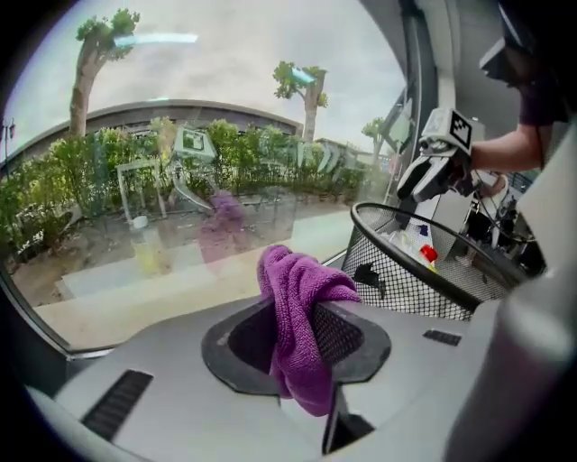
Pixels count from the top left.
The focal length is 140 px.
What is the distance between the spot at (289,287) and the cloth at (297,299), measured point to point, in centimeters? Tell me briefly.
As the crow flies, the spot at (289,287) to the cloth at (297,299) is 1.1 centimeters.
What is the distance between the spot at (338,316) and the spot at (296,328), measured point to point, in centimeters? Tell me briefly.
As the crow flies, the spot at (338,316) to the spot at (296,328) is 3.6 centimeters.
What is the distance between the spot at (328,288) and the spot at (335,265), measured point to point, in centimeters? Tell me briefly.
As the crow flies, the spot at (328,288) to the spot at (335,265) is 31.6 centimeters.
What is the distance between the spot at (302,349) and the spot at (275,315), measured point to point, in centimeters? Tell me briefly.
As the crow flies, the spot at (302,349) to the spot at (275,315) is 3.3 centimeters.
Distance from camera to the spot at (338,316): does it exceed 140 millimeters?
Nope.
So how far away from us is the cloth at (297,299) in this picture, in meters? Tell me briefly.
The estimated depth of the cloth at (297,299) from the camera is 0.097 meters.
